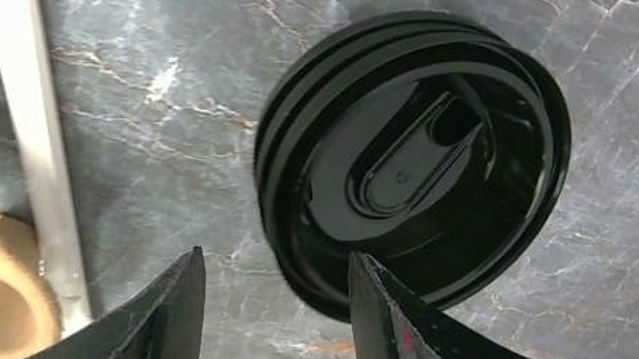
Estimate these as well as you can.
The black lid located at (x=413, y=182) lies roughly 5 cm from the fingertips.
